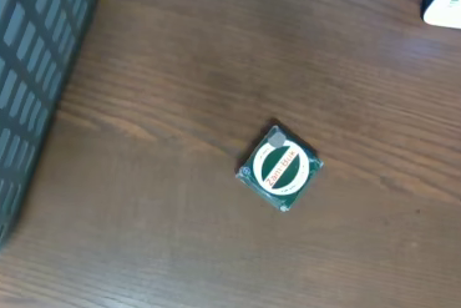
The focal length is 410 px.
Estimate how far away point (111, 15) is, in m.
0.431
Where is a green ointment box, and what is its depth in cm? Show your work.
Position in the image: (283, 165)
Opposite edges: (260, 194), (301, 140)
Span in pixels = √((301 − 260)² + (194 − 140)²) = 68 px
Actual span ≈ 6.8 cm
Distance from the camera = focal length × actual span ÷ span in pixels = 410 × 6.8 ÷ 68 = 41.0 cm
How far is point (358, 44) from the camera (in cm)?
45.0
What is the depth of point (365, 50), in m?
0.450
